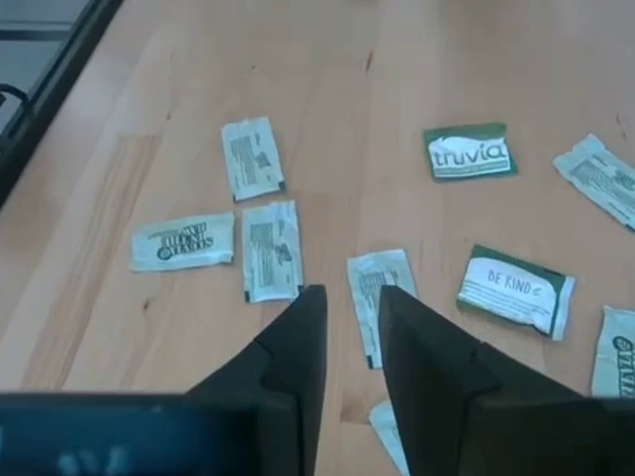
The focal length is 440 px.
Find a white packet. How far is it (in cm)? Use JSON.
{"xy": [272, 229], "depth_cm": 25.9}
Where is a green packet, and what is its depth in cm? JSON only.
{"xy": [512, 286], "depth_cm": 22.8}
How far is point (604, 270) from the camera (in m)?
0.231
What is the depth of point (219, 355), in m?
0.224
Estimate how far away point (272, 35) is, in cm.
35.8
